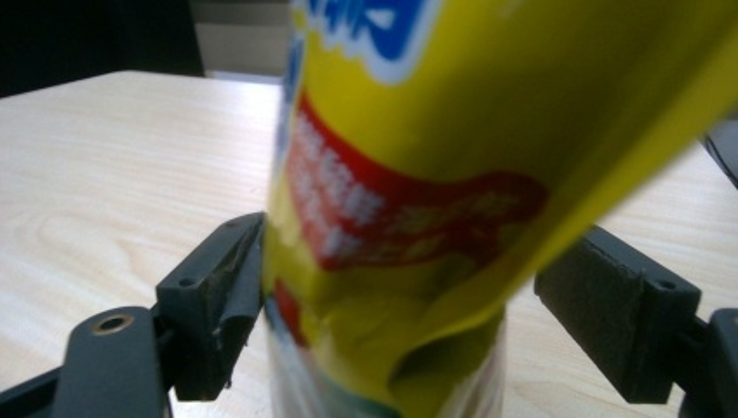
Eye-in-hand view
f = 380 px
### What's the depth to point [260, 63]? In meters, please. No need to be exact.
around 1.65 m

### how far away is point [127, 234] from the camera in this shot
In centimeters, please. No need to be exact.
around 24 cm

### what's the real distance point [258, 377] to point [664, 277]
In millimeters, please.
around 144 mm

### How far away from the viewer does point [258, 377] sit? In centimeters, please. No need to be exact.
around 16 cm

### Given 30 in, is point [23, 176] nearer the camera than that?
yep

